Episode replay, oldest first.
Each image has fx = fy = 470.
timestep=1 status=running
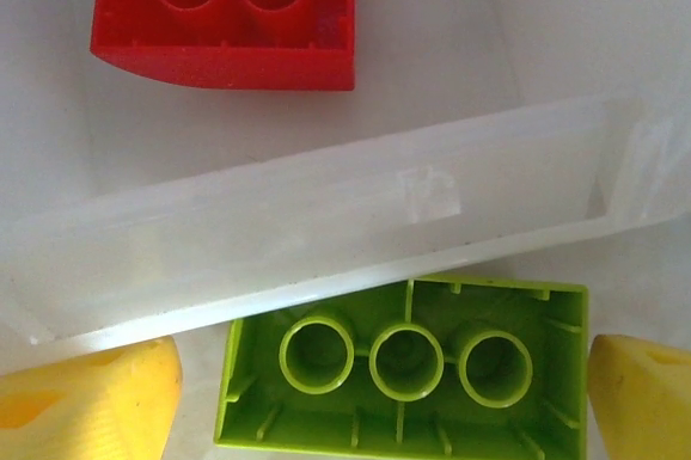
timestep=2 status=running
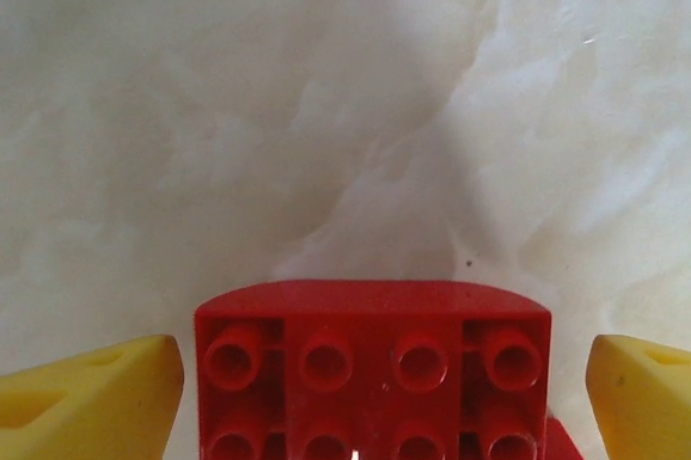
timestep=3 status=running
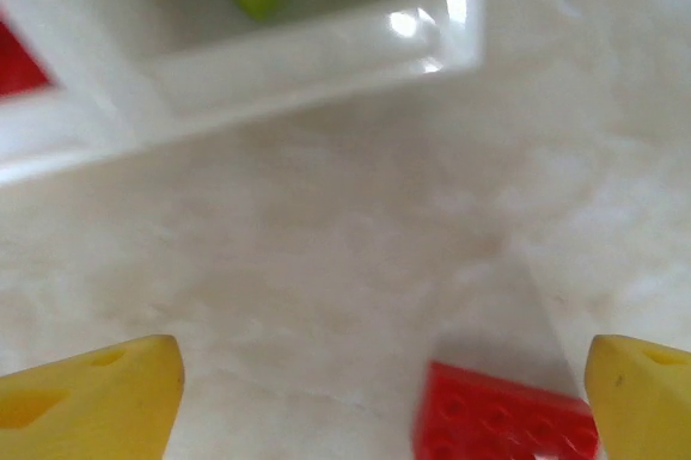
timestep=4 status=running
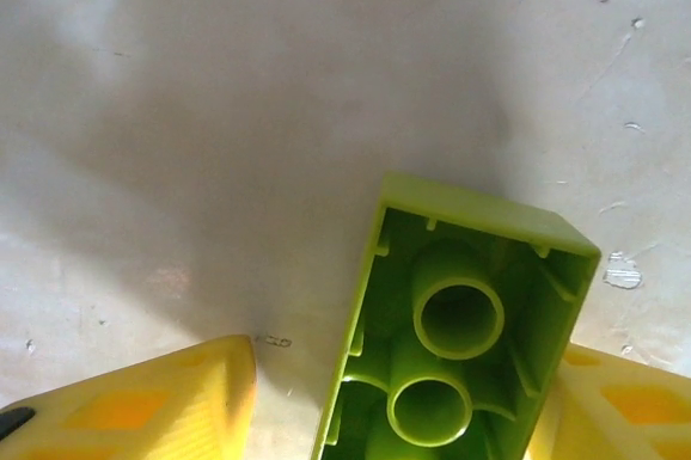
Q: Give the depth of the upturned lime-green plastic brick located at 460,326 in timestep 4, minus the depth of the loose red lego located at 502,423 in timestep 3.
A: -8.6 cm
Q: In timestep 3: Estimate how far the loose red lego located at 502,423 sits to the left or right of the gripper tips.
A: Right 4.1 cm
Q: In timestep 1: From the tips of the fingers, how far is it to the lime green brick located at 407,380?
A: Approximately 0.8 cm
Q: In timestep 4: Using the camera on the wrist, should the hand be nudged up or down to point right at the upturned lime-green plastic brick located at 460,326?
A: Up
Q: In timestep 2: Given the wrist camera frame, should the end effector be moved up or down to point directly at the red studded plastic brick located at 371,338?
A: Up
